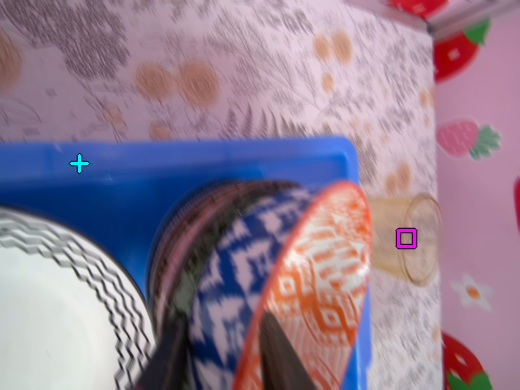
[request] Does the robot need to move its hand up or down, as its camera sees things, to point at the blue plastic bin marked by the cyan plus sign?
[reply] Head up to aim at the blue plastic bin marked by the cyan plus sign.
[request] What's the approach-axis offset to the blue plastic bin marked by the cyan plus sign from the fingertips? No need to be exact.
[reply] About 24 millimeters along the axis.
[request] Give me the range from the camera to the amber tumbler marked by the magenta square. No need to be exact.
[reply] Close to 225 millimeters.
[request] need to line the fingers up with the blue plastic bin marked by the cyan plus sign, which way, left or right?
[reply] I'm going with left.
